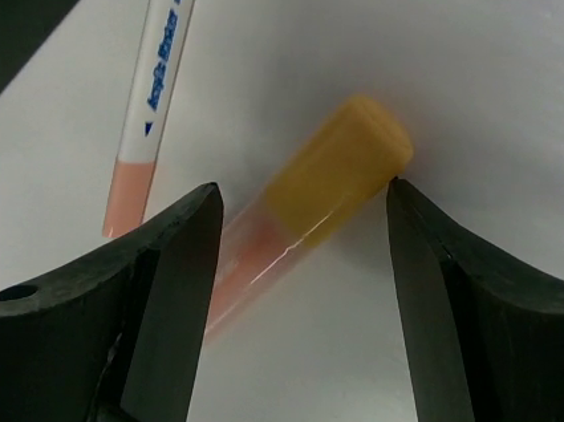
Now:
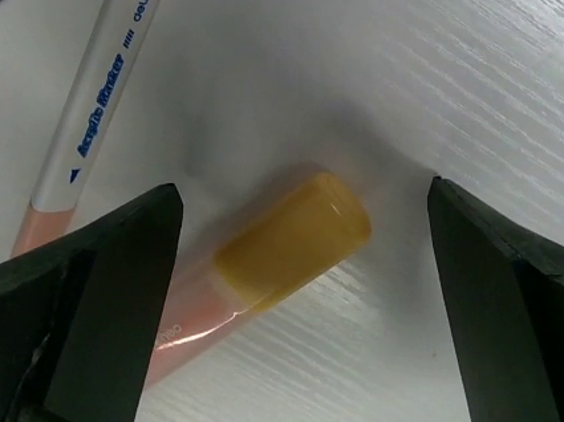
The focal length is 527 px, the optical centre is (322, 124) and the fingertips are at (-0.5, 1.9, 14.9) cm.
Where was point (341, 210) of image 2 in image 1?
[378, 131]
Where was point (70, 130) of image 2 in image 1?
[140, 86]
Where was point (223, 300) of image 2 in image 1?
[277, 235]
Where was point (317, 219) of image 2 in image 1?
[356, 142]
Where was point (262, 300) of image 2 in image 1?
[311, 232]
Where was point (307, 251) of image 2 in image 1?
[350, 175]
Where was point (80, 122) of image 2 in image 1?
[146, 79]
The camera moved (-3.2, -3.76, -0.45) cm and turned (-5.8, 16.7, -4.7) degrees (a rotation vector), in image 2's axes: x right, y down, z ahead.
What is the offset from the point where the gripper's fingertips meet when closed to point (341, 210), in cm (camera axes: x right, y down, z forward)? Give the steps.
Same point in image 1: (378, 131)
Lens distortion: small
Corrected for the turn = (378, 131) rotated by (5.8, -16.7, 4.7) degrees = (224, 75)
Parallax in y = 75 - 210 = -135 px
Pixels from centre = 75 - 124 = -49 px
Depth = (focal length · move down - pixels from centre · move ahead) / parallax = (527 · (-3.76) - (-49) · (-0.45)) / (-135) = (-1981.52 - 22.05) / (-135) = -2003.57 / (-135) = 14.8 cm
Right of the camera = (x - centre x) · depth / focal length = (341 - 322) · 14.8 / 527 = 0.5 cm
Down from the camera = (y - centre y) · depth / focal length = (210 - 124) · 14.8 / 527 = 2.4 cm
Offset = (right, down, depth) - fingertips = (0.5, 2.4, 14.8) - (-0.5, 1.9, 14.9) = (1.0, 0.5, -0.1) cm
If I closed now, would that point be between the fingertips? yes
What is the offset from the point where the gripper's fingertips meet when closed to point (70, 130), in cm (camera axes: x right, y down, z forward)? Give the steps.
Same point in image 1: (140, 86)
Lens distortion: small
Corrected for the turn = (140, 86) rotated by (5.8, -16.7, 4.7) degrees = (-55, -4)
Parallax in y = -4 - 130 = -134 px
Pixels from centre = -4 - 124 = -128 px
Depth = (focal length · move down - pixels from centre · move ahead) / parallax = (527 · (-3.76) - (-128) · (-0.45)) / (-134) = (-1981.52 - 57.6) / (-134) = -2039.12 / (-134) = 15.2 cm
Right of the camera = (x - centre x) · depth / focal length = (70 - 322) · 15.2 / 527 = -7.3 cm
Down from the camera = (y - centre y) · depth / focal length = (130 - 124) · 15.2 / 527 = 0.2 cm
Offset = (right, down, depth) - fingertips = (-7.3, 0.2, 15.2) - (-0.5, 1.9, 14.9) = (-6.8, -1.7, 0.3) cm
If I closed now, would that point be between the fingertips? no
